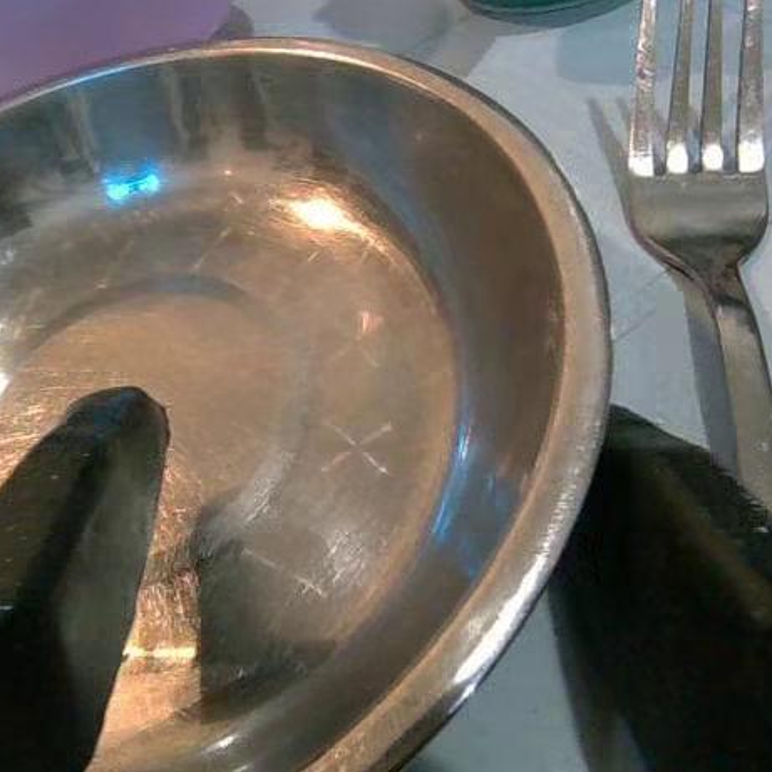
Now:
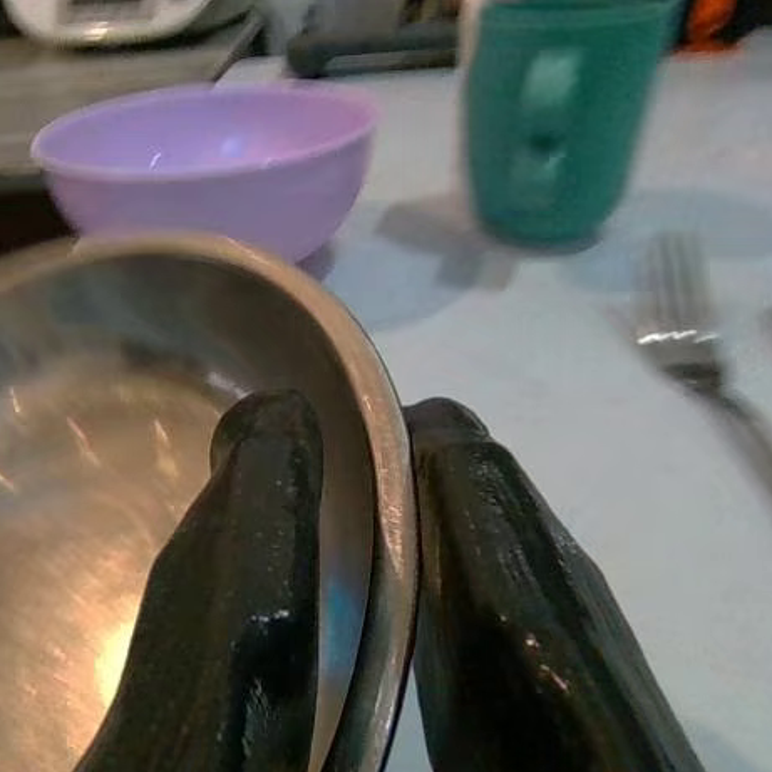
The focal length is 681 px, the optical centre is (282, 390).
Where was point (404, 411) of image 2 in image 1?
on the gripper
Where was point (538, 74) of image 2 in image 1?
out of view
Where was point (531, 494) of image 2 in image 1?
on the gripper
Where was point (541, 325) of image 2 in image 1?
hidden
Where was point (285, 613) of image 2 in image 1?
on the gripper
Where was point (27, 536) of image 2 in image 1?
out of view
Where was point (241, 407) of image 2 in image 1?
on the gripper
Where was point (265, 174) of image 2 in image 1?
out of view
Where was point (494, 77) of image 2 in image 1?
out of view
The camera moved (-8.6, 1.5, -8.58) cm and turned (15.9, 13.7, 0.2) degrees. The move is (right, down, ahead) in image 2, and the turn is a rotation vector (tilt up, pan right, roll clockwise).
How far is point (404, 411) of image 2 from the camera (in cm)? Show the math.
In image 1: it moves with the camera, so can't triangulate
Depth by eye ≈ 9.4 cm
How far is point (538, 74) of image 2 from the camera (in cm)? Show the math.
In image 1: out of view, so can't triangulate
Depth by eye ≈ 24.3 cm
